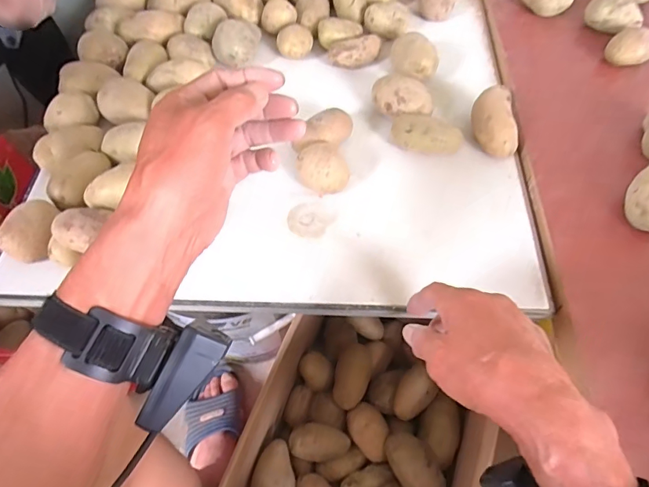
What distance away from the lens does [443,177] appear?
54.1 cm

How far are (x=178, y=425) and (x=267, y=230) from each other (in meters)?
0.449

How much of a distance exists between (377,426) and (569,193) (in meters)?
0.395

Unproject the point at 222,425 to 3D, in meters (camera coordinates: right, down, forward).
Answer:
(-0.162, 0.290, 0.712)

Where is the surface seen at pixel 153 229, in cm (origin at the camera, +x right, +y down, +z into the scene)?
(-9.8, -0.8, 25.6)

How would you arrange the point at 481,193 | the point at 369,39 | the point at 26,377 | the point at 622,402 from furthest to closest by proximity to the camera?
the point at 369,39
the point at 481,193
the point at 622,402
the point at 26,377

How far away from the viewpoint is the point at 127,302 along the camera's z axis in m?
0.256

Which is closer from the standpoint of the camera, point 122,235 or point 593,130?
point 122,235

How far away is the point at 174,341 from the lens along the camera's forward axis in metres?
0.278

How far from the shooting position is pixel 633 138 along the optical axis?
53.8 cm

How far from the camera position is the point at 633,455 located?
0.388 metres

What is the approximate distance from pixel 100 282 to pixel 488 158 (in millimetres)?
458

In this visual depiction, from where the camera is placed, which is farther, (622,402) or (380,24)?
(380,24)

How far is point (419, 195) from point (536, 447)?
0.331 m

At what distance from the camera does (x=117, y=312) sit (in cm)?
25.6

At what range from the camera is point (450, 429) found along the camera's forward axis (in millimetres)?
623

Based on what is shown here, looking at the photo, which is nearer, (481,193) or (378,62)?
(481,193)

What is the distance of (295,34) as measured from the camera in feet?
2.029

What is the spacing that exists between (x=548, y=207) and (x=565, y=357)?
17.3cm

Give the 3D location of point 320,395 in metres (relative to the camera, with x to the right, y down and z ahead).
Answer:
(-0.007, 0.229, 0.674)

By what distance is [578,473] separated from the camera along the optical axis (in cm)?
23.0

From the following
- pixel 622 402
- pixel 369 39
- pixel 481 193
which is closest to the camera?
pixel 622 402

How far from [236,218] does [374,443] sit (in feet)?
1.211
